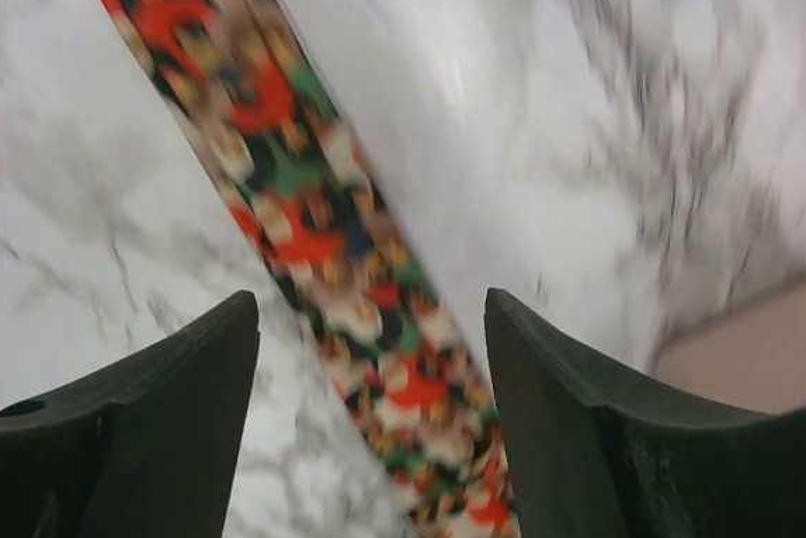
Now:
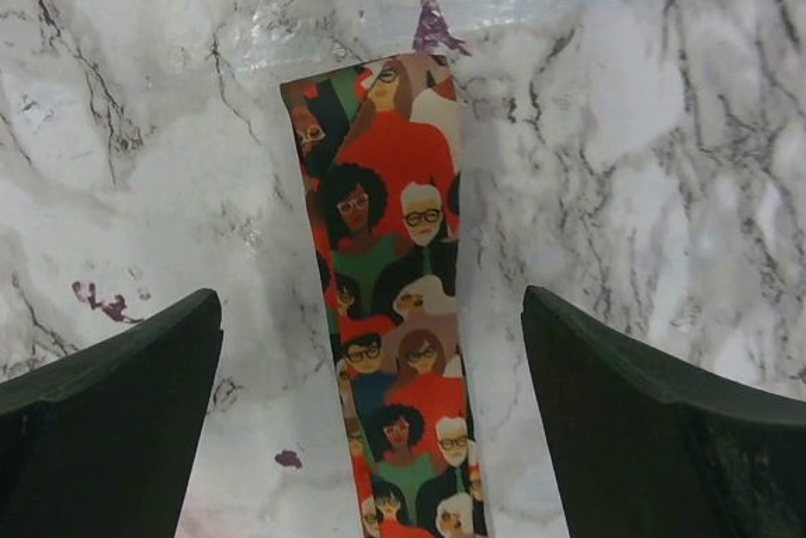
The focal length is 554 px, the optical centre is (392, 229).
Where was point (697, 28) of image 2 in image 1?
out of view
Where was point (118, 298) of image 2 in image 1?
out of view
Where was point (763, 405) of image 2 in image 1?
on the gripper
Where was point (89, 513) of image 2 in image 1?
on the gripper
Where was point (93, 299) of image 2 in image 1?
out of view
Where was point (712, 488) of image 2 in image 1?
on the gripper
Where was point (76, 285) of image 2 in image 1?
out of view
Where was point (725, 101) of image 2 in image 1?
out of view
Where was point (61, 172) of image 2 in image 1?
out of view
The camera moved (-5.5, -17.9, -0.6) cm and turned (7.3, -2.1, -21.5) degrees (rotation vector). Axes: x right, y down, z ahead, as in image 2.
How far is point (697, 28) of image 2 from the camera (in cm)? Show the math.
Match in image 1: out of view, so can't triangulate
Depth ≈ 14.5 cm
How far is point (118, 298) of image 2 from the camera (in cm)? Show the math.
Match in image 1: out of view, so can't triangulate
Depth ≈ 18.2 cm
